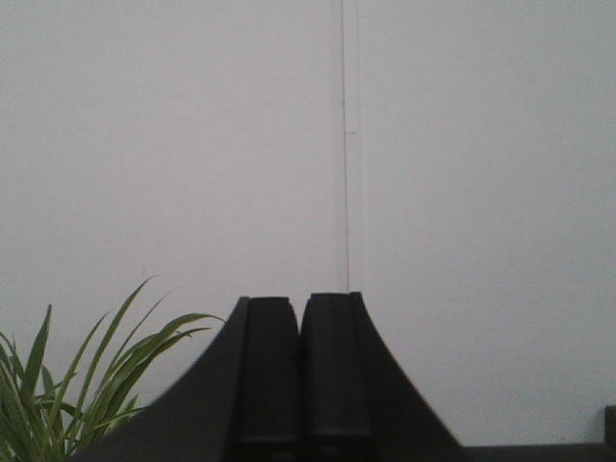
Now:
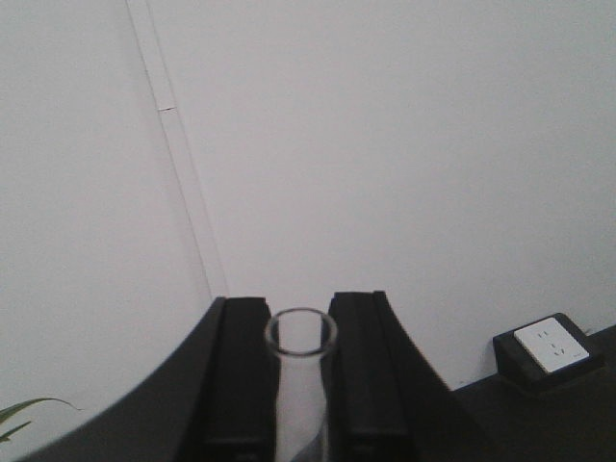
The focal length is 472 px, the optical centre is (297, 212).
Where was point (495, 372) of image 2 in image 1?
[602, 441]
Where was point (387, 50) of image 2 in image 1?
[550, 116]
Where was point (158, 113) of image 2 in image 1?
[344, 134]
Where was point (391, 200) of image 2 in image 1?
[527, 248]
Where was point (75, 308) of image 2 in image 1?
[247, 268]
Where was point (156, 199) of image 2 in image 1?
[326, 199]
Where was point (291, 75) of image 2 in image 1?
[458, 123]
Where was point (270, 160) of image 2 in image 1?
[424, 189]
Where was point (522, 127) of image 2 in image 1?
out of view
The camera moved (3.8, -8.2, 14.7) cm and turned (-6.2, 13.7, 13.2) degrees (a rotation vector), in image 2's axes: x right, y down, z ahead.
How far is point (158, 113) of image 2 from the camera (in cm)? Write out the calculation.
Match in image 1: (344, 134)
Lens distortion: small
Corrected for the turn = (344, 134) rotated by (6.2, -13.7, -13.2) degrees = (205, 84)
Parallax in x = 205 - 158 = 47 px
Pixels from centre = 205 - 297 = -92 px
Depth = (focal length · move right - pixels from centre · move ahead) / parallax = (472 · 3.8 - (-92) · 14.7) / 47 = (1793.6 - (-1352.4)) / 47 = 3146 / 47 = 66.9 cm
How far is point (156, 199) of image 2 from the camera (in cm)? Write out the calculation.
Match in image 1: (326, 199)
Lens distortion: small
Corrected for the turn = (326, 199) rotated by (6.2, -13.7, -13.2) degrees = (203, 154)
Parallax in x = 203 - 156 = 47 px
Pixels from centre = 203 - 297 = -94 px
Depth = (focal length · move right - pixels from centre · move ahead) / parallax = (472 · 3.8 - (-94) · 14.7) / 47 = (1793.6 - (-1381.8)) / 47 = 3175.4 / 47 = 67.6 cm
